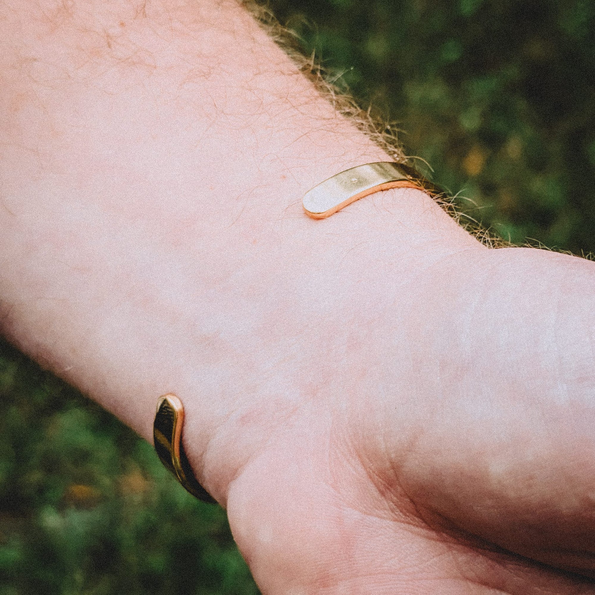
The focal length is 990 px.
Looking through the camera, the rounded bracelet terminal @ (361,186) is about 18 centimeters away.
